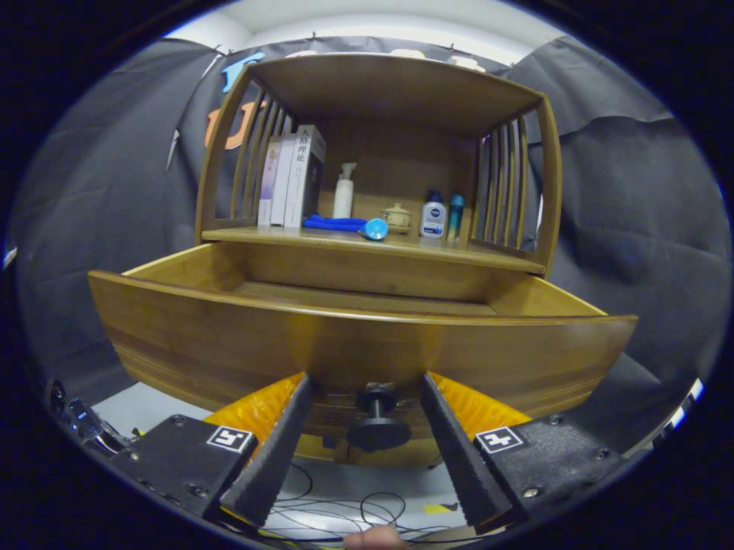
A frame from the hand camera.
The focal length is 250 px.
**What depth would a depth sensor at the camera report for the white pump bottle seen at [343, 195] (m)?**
0.560 meters

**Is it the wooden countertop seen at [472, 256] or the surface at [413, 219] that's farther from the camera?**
the surface at [413, 219]

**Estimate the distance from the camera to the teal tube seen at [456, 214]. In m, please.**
0.594 meters

